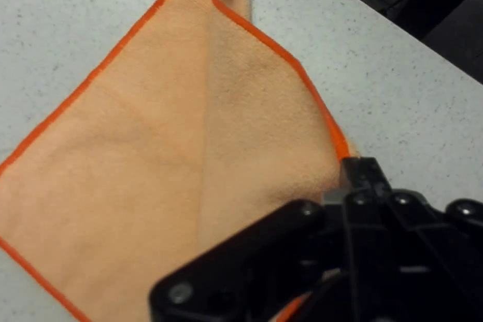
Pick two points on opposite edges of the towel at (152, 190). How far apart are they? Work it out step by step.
Physical span ≈ 23.7 cm
Edge pixels: (54, 296), (283, 49)
Span in the image = √((283 − 54)² + (296 − 49)²) = 337 px
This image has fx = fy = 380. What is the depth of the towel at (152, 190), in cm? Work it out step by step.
Distance = focal length × physical span ÷ span in the image = 380 × 23.7 ÷ 337 = 26.7 cm
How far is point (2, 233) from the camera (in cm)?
26.9
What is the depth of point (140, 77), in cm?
28.4
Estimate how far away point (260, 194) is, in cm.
25.3
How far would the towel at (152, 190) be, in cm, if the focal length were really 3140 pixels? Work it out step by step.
Distance = focal length × physical span ÷ span in the image = 3140 × 23.7 ÷ 337 = 220.8 cm
